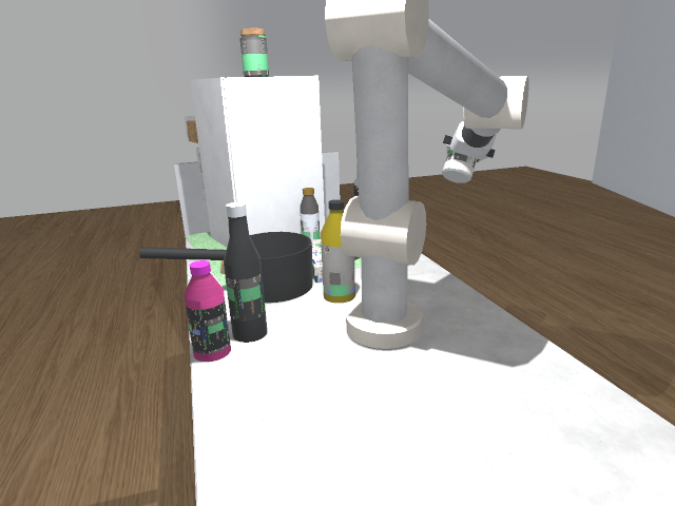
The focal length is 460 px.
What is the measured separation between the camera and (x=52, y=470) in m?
1.61

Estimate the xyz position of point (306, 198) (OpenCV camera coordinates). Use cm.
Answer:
(-7.9, -13.8, 117.2)

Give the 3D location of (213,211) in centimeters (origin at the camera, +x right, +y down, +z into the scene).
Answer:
(-33.8, -11.3, 125.4)

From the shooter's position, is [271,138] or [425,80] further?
[271,138]

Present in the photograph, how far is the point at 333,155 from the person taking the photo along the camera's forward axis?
1.71 meters

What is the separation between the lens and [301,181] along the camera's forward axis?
3.978 ft

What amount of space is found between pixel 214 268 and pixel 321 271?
27.8cm

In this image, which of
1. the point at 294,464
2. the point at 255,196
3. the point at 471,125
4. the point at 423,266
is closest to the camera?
the point at 294,464

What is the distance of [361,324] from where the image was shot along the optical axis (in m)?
0.75

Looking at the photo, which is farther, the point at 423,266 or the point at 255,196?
the point at 255,196

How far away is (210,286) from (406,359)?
0.32 meters

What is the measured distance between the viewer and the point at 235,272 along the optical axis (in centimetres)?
73.2

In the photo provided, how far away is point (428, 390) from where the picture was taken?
2.100 ft

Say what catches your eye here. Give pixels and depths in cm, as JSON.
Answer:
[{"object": "bottle", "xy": [309, 214], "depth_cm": 117.7}, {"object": "pot", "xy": [275, 271], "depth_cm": 88.8}, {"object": "jar", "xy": [254, 53], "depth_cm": 113.5}]

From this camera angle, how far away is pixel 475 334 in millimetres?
776

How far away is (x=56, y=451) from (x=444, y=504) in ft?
5.71

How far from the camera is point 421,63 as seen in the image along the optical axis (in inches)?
26.19

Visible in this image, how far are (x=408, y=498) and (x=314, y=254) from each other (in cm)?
64.3
